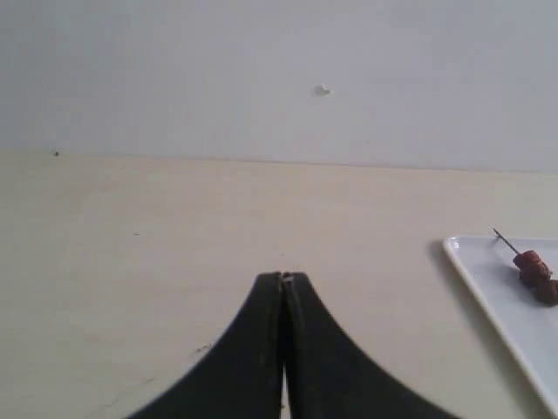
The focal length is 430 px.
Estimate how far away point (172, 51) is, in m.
0.591
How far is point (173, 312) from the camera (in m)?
0.407
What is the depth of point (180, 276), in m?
0.450
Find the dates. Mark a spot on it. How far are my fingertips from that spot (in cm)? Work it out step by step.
Where the fingertips would meet: at (283, 304), depth ≈ 12.0 cm
Dates: at (537, 275), depth ≈ 47.2 cm
Ahead = object depth − fingertip depth = 47.2 − 12.0 = 35.2 cm
Right of the fingertips ≈ 28.2 cm
Down from the fingertips ≈ 6.1 cm
Distance = √(ahead² + right² + down²) = √(35.2² + 28.2² + 6.1²) = 45.5 cm
